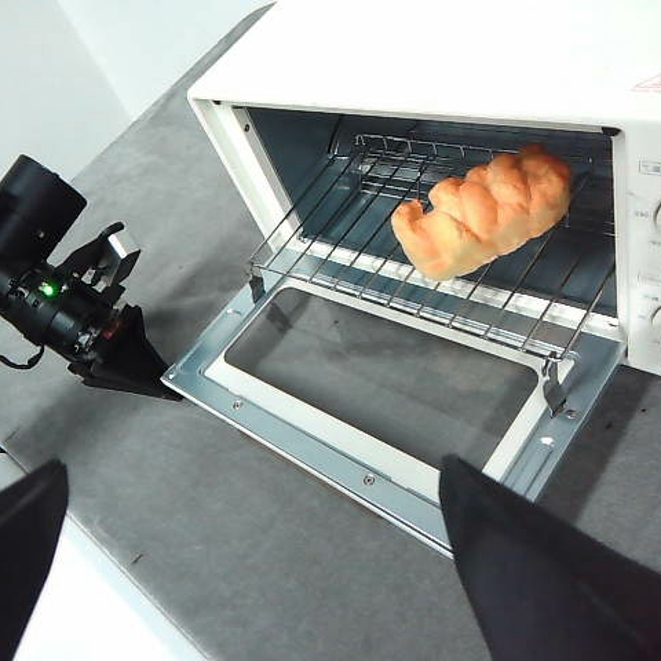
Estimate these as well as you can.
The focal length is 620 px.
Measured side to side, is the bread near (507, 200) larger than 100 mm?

Nope

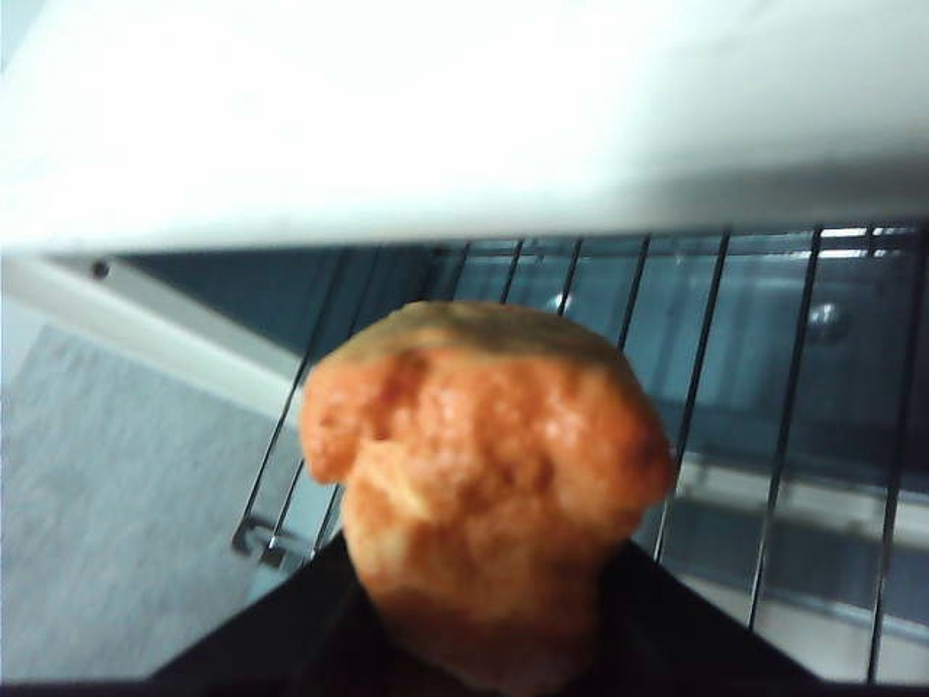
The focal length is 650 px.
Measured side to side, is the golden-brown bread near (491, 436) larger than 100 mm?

Nope

